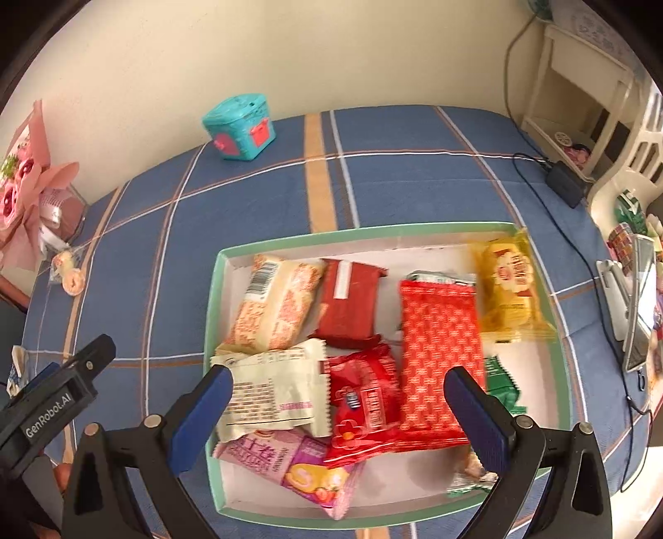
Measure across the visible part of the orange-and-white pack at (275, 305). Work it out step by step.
Real span ≈ 5.1 cm
Opposite edges: (244, 294), (306, 317)
Span in the image = sqrt((306 - 244)^2 + (317 - 294)^2) = 66 px
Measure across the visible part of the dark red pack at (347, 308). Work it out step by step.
Real span ≈ 6.8 cm
Opposite edges: (341, 348), (355, 262)
Span in the image = sqrt((355 - 341)^2 + (348 - 262)^2) = 87 px
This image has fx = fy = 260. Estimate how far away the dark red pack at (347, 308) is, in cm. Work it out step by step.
Distance = focal length * real span / span in the image = 260 * 6.8 / 87 = 20.3 cm
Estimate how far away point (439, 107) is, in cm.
36.0
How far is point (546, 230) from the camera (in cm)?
23.1
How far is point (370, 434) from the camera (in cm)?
13.3
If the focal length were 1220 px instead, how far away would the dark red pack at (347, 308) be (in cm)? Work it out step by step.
Distance = focal length * real span / span in the image = 1220 * 6.8 / 87 = 95.4 cm
